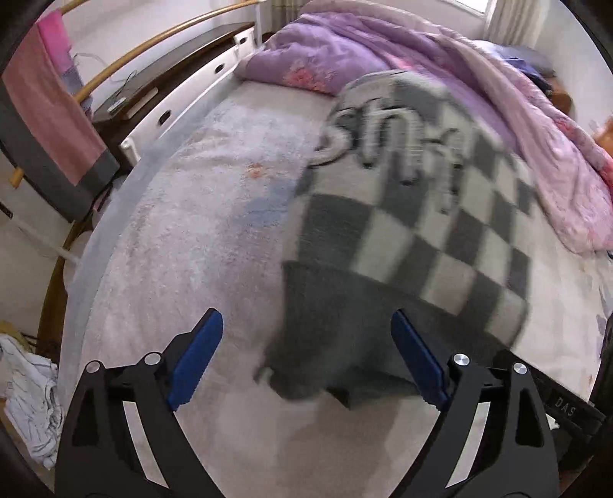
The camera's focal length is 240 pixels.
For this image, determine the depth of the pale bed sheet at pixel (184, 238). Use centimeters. About 26.3 centimeters
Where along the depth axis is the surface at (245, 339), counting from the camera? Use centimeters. About 22.1 centimeters
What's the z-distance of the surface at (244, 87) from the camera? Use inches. About 16.0 inches
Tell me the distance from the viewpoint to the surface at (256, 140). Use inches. About 13.1 inches
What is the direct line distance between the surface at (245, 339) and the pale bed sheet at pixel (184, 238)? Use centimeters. About 14.4 centimeters
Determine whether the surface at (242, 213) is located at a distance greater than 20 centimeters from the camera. Yes
